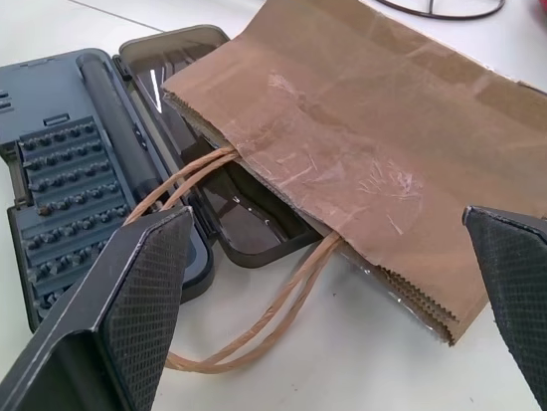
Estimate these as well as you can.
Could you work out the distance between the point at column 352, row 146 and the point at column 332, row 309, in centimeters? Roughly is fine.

Close to 8 cm.

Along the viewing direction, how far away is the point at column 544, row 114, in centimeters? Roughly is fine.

Depth: 16 cm.

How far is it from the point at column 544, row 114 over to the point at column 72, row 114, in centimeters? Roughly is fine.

Around 24 cm.

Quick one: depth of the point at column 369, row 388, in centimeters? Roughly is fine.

It's roughly 16 cm from the lens.

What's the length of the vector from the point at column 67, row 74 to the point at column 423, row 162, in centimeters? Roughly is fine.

Around 23 cm, point to point.

